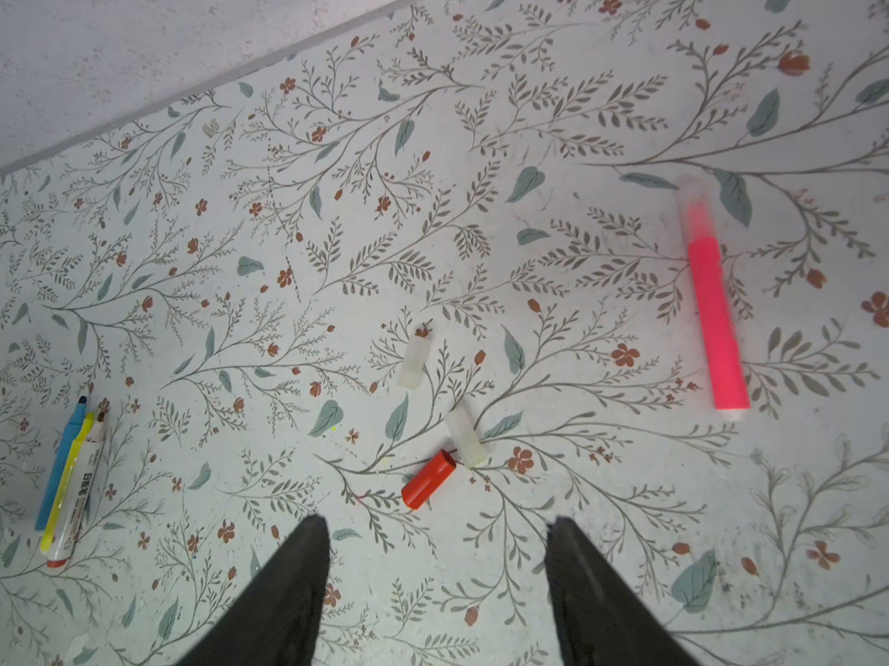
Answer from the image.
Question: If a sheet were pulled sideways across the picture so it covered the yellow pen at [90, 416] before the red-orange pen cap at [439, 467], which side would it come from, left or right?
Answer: left

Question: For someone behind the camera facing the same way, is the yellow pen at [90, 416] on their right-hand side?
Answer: no

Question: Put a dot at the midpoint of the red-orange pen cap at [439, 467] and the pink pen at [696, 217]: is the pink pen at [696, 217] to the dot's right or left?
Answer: right

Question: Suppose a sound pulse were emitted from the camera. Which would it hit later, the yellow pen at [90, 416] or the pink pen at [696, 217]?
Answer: the yellow pen

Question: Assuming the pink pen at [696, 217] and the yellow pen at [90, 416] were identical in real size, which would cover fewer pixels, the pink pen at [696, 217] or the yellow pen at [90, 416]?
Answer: the yellow pen

